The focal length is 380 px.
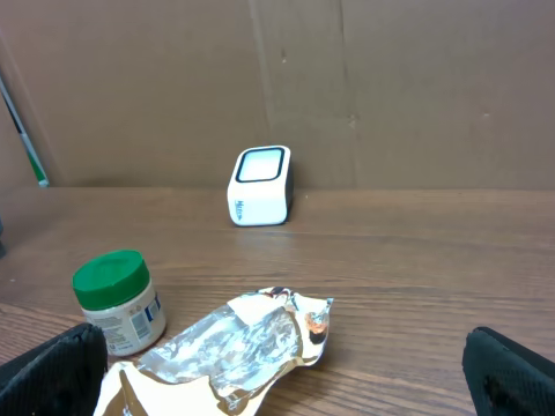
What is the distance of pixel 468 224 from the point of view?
0.479 metres

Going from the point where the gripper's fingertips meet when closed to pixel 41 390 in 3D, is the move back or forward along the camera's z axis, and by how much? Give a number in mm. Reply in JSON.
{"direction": "back", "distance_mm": 22}

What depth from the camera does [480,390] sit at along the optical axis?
8.6 cm

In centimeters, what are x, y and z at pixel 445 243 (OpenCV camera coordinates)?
(20.5, 4.3, 45.0)

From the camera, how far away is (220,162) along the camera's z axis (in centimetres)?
74.4

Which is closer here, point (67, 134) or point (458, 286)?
point (458, 286)

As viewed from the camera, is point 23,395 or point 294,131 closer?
point 23,395

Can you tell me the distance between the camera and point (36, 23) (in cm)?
78.5

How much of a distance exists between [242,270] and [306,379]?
0.616ft

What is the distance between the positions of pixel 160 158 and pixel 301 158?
32.6cm

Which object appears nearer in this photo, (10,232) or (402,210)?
(402,210)

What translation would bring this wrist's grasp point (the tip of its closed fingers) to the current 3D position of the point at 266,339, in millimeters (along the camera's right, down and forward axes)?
(-11, 73, 213)

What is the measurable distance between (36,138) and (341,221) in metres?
0.837

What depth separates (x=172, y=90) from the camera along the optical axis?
0.716 m

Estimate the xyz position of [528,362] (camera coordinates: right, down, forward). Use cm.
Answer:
(4.8, 3.0, 7.0)

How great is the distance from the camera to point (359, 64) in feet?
1.824

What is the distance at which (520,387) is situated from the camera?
7.1 cm

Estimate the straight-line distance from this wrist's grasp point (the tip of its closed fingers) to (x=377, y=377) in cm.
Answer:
24.0

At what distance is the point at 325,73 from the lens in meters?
0.582

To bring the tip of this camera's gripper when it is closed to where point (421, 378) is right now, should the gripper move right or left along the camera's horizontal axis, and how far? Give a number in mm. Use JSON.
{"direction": "right", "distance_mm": 111}

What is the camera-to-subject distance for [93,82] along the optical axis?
0.792 m

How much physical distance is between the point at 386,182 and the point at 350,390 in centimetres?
39.8

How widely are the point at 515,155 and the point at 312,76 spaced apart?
1.053 feet

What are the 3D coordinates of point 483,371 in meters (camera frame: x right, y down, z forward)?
(0.047, 0.037, 0.084)

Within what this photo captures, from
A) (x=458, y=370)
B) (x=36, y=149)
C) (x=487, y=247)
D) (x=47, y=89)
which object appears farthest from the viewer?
(x=36, y=149)

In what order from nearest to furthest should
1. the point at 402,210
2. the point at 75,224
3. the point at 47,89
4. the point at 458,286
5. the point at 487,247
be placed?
the point at 458,286 → the point at 487,247 → the point at 402,210 → the point at 75,224 → the point at 47,89

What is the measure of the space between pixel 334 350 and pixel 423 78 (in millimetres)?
403
